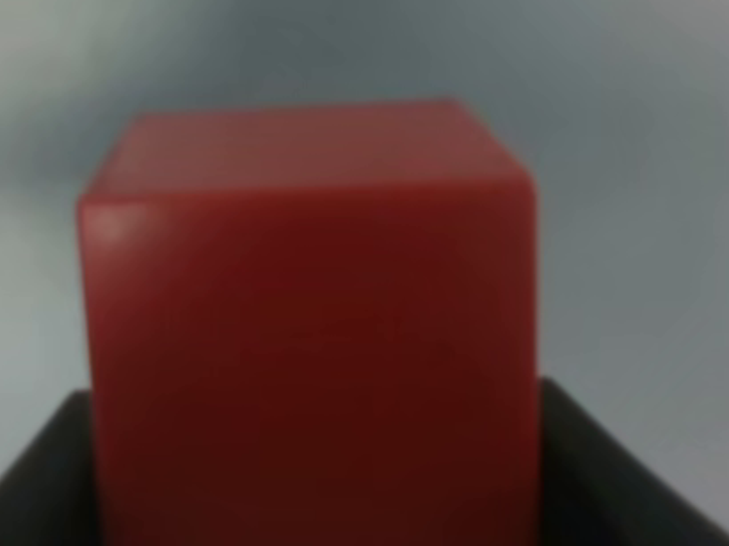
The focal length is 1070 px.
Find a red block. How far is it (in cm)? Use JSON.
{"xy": [308, 276], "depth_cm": 9.4}
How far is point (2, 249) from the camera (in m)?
0.19
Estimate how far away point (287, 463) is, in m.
0.10
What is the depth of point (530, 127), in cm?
19.3
